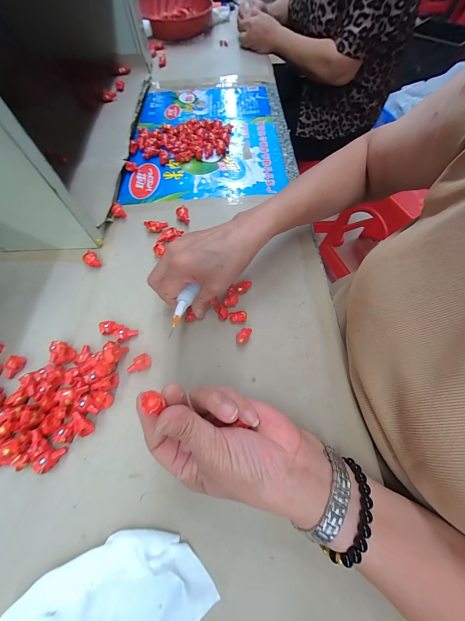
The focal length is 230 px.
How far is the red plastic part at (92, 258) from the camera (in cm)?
32.2
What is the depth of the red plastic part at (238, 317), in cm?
27.2
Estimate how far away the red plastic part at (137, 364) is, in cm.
25.1
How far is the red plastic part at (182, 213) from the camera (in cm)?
35.2
